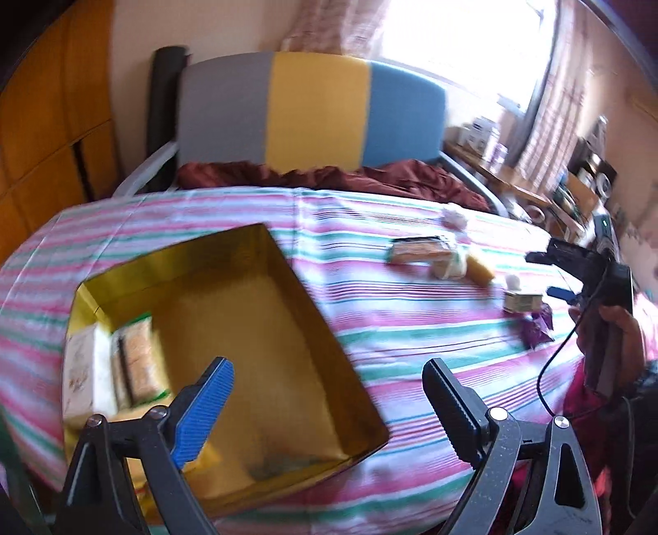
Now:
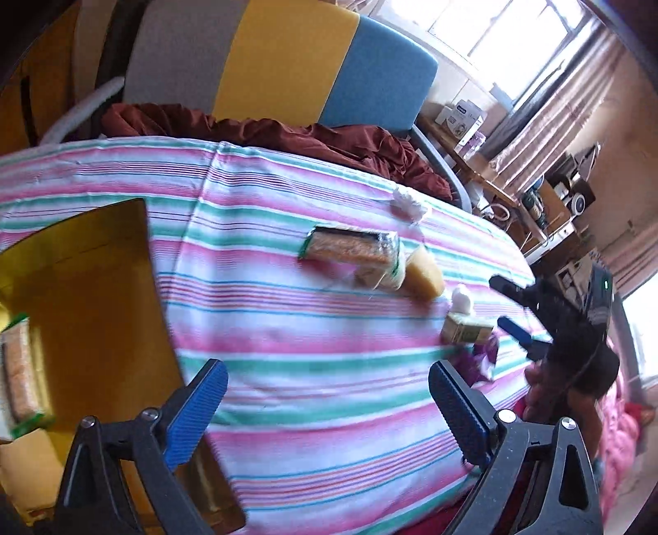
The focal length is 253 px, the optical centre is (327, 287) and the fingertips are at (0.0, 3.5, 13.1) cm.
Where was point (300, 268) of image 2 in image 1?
[389, 270]
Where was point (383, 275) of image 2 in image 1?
[450, 265]
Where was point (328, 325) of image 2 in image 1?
[419, 306]
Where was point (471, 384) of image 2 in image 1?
[535, 347]
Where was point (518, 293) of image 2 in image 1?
[543, 256]
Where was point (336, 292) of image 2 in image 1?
[418, 284]
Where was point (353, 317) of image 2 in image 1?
[434, 299]
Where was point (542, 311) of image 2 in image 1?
[563, 262]
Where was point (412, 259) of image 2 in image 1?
[468, 252]
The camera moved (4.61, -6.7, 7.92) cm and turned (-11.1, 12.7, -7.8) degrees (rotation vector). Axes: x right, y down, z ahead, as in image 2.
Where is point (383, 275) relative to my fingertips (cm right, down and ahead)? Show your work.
Same point in image 1: (450, 265)
Lens distortion: small
With the camera's turn undone = (450, 265) rotated by (11.1, -12.7, 7.8) degrees = (394, 231)
Parallax in y = 231 - 275 = -44 px
Pixels from centre = 231 - 287 = -56 px
Depth = (focal length · move down - pixels from centre · move ahead) / parallax = (253 · (-6.7) - (-56) · 7.92) / (-44) = (-1695.1 - (-443.52)) / (-44) = -1251.58 / (-44) = 28.4 cm
Right of the camera ≈ 6.5 cm
Down from the camera ≈ -1.4 cm
Offset = (right, down, depth) - fingertips = (6.5, -1.4, 28.4) - (0.0, 3.5, 13.1) = (6.5, -4.9, 15.3) cm
Between the fingers? no
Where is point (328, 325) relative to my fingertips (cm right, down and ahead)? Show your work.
Same point in image 1: (419, 306)
Lens distortion: small
With the camera's turn undone = (419, 306) rotated by (11.1, -12.7, 7.8) degrees = (359, 265)
Parallax in y = 265 - 325 = -60 px
Pixels from centre = 265 - 287 = -22 px
Depth = (focal length · move down - pixels from centre · move ahead) / parallax = (253 · (-6.7) - (-22) · 7.92) / (-60) = (-1695.1 - (-174.24)) / (-60) = -1520.86 / (-60) = 25.3 cm
Right of the camera = (x - centre x) · depth / focal length = (328 - 327) · 25.3 / 253 = 0.1 cm
Down from the camera = (y - centre y) · depth / focal length = (325 - 287) · 25.3 / 253 = 3.8 cm
Offset = (right, down, depth) - fingertips = (0.1, 3.8, 25.3) - (0.0, 3.5, 13.1) = (0.1, 0.3, 12.2) cm
Between the fingers? no
